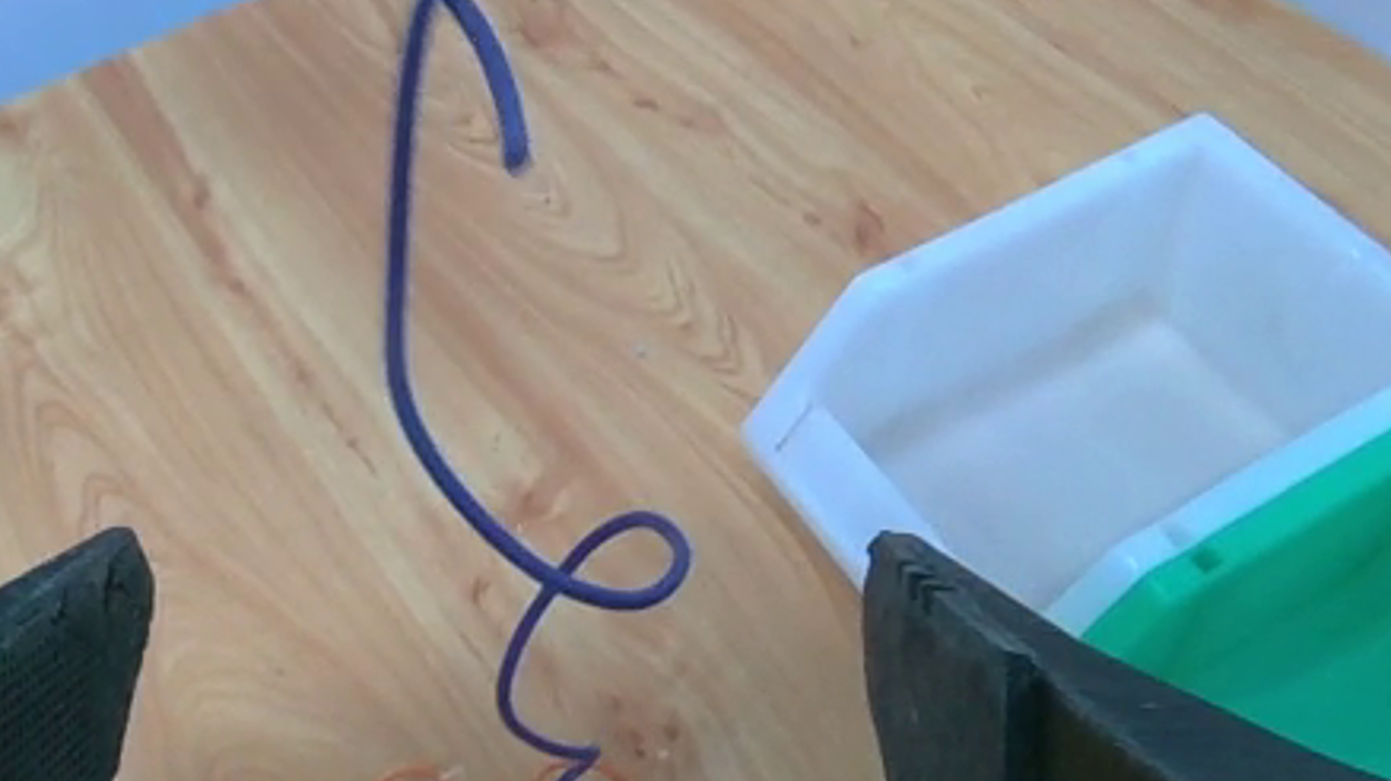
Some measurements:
**Question:** From the camera's own point of view, is the white bin seen at (1122, 357) toward its right or left?
**Answer:** right

**Question:** Which border of the image, right or left, is farther from the white bin seen at (1122, 357)?
**Answer:** left

